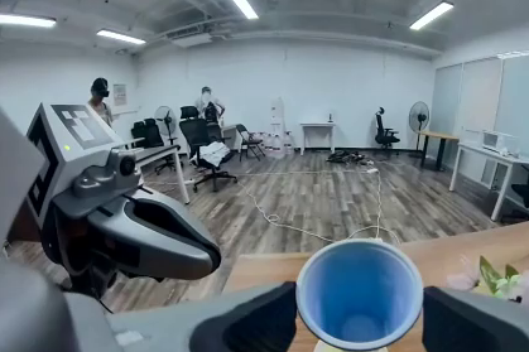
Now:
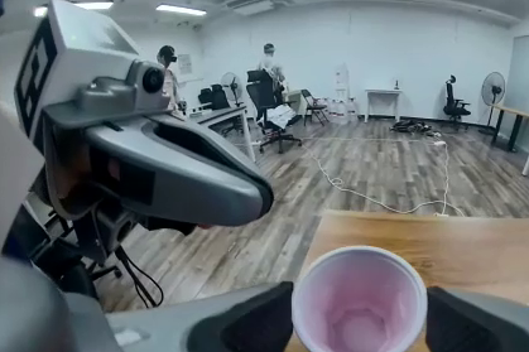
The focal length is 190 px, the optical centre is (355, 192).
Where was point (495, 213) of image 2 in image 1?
[425, 230]
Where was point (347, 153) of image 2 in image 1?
[283, 187]
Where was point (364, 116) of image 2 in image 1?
[300, 149]
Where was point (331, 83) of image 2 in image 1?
[267, 118]
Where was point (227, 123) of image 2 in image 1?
[160, 160]
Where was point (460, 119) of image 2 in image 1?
[391, 146]
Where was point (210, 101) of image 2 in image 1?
[142, 136]
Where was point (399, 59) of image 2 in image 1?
[332, 94]
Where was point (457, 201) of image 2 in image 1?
[390, 223]
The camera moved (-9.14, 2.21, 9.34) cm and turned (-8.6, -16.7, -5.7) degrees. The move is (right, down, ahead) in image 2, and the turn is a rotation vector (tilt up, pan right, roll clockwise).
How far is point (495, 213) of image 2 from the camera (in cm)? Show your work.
Same point in image 1: (425, 230)
Lens distortion: too large to triangulate
Depth ~ 153.6 cm
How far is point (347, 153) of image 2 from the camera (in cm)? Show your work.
Same point in image 1: (283, 187)
Lens distortion: small
Corrected for the turn = (283, 187) rotated by (8.6, 16.7, 5.7) degrees = (343, 155)
Shift in x = 343 - 347 = -4 px, too small to triangulate
Depth ~ 272.1 cm
